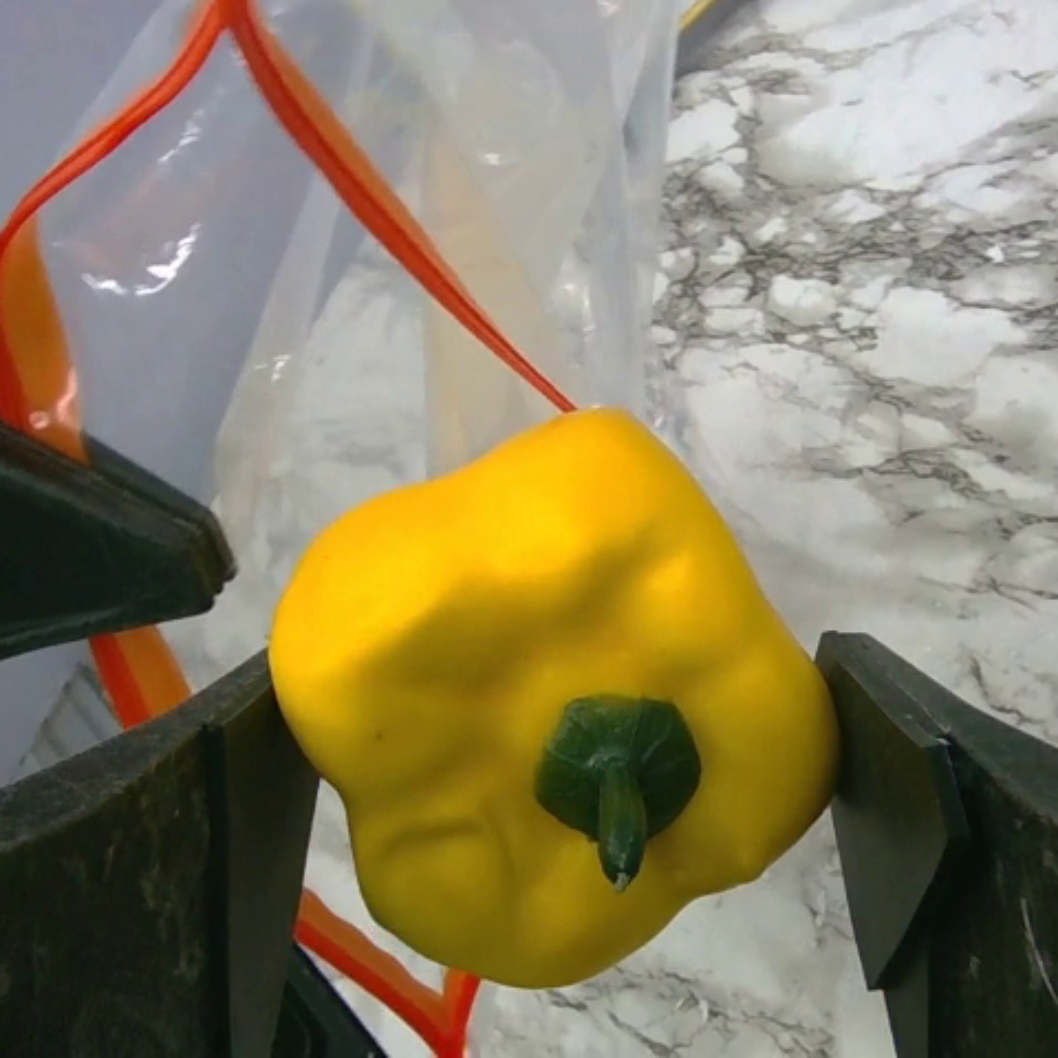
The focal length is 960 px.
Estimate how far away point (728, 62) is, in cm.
51.4
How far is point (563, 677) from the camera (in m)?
0.114
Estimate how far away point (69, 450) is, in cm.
14.5
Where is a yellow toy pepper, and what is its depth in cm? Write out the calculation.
Position in the image: (556, 704)
Opposite edges: (408, 487), (671, 917)
Span in the image = √((671 − 408)² + (917 − 487)²) = 504 px
Physical span ≈ 6.3 cm
Depth = focal length × physical span ÷ span in the image = 960 × 6.3 ÷ 504 = 12.0 cm
